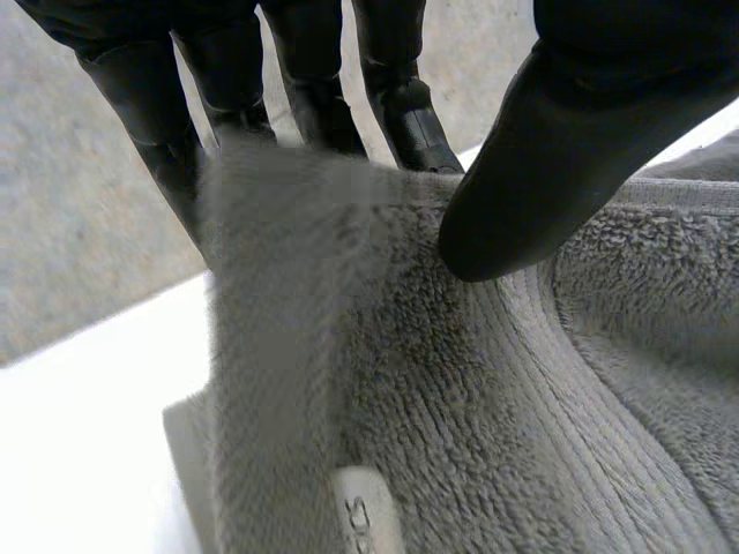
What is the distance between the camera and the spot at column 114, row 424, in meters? 0.36 m.
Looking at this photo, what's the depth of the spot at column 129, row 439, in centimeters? 34 cm.
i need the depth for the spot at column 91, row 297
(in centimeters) 53 cm.
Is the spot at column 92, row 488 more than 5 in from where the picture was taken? Yes.
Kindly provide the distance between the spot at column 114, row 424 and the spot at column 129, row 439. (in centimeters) 3 cm.
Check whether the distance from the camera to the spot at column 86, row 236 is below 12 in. No.
